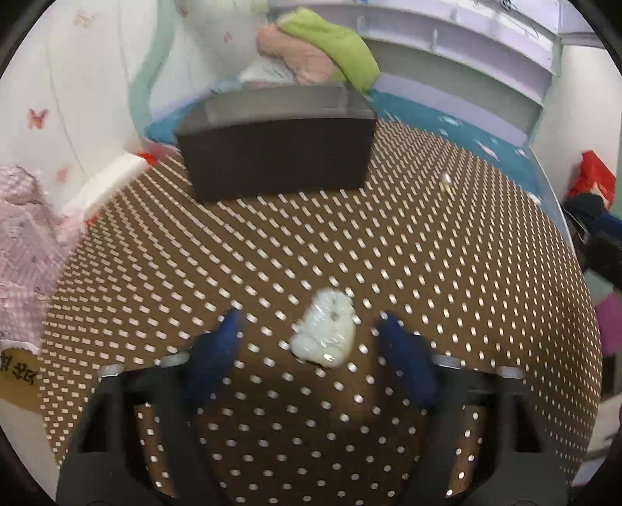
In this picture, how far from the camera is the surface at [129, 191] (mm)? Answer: 196
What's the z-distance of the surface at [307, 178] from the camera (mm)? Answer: 176
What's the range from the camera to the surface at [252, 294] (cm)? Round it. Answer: 14
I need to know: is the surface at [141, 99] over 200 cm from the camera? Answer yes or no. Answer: No
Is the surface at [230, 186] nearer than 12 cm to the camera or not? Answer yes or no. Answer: No
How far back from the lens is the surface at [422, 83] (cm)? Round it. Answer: 110
